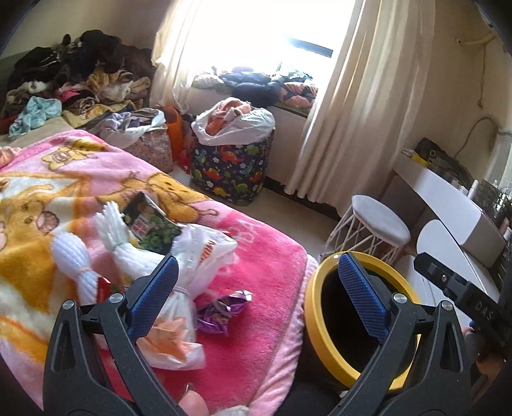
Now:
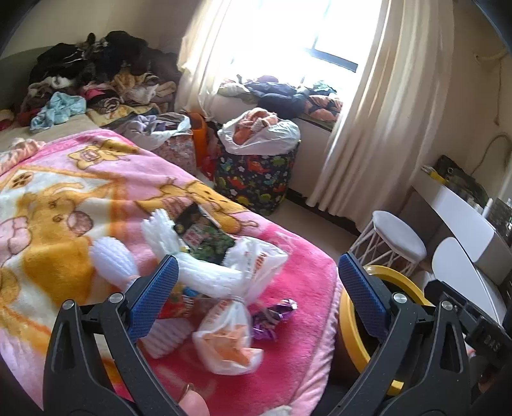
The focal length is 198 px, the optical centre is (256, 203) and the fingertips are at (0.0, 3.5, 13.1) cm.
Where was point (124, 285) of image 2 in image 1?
[76, 277]
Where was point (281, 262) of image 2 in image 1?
[230, 250]
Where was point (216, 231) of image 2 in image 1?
[161, 220]
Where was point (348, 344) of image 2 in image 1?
[314, 339]
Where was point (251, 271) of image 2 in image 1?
[194, 260]
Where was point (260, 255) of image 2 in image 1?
[208, 243]
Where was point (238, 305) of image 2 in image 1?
[179, 296]
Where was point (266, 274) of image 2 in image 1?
[212, 262]
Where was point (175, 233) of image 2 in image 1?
[124, 224]
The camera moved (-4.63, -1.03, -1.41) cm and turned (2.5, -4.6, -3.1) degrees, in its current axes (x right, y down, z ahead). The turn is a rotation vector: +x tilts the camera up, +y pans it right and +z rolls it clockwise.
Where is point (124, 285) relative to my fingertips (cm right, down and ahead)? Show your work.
In image 1: (76, 277)
Lens distortion: too large to triangulate
Depth ≈ 15.6 cm
Right of the camera ≈ -13.5 cm
Down from the camera ≈ 8.4 cm
From the fingertips = (right, down, depth) − fingertips = (-13.5, 8.4, 15.6) − (0.0, 3.5, 13.1) = (-13.5, 4.9, 2.5) cm
Between the fingers? no
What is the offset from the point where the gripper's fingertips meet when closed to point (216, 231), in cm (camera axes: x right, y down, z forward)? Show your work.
In image 1: (161, 220)
Lens distortion: too large to triangulate
Depth ≈ 23.3 cm
Right of the camera = (x − centre x) × depth ÷ focal length = (216 − 256) × 23.3 ÷ 198 = -4.7 cm
Down from the camera = (y − centre y) × depth ÷ focal length = (231 − 203) × 23.3 ÷ 198 = 3.3 cm
From the fingertips = (right, down, depth) − fingertips = (-4.7, 3.3, 23.3) − (0.0, 3.5, 13.1) = (-4.7, -0.2, 10.2) cm
Between the fingers? no
